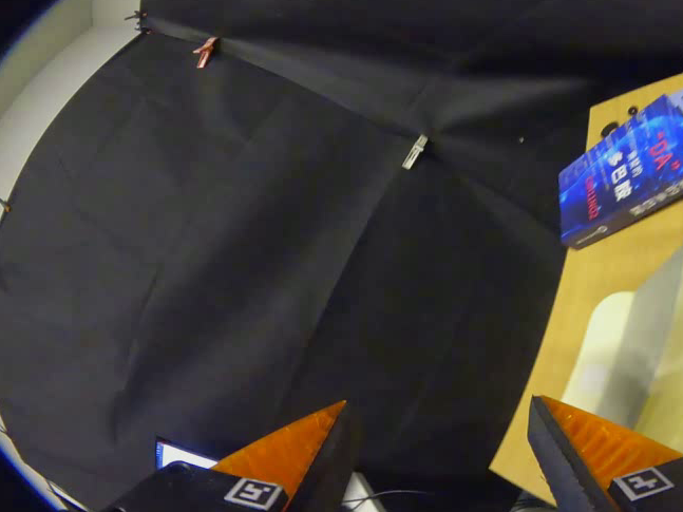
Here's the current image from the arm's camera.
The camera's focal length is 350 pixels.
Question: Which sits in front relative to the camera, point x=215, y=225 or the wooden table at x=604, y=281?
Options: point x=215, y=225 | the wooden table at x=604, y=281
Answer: the wooden table at x=604, y=281

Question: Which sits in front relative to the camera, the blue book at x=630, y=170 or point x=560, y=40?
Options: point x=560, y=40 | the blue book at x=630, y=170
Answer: the blue book at x=630, y=170

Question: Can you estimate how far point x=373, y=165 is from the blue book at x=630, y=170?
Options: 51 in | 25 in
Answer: 25 in

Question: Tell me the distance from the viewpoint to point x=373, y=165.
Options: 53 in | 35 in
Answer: 35 in

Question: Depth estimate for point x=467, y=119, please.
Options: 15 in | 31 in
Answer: 31 in

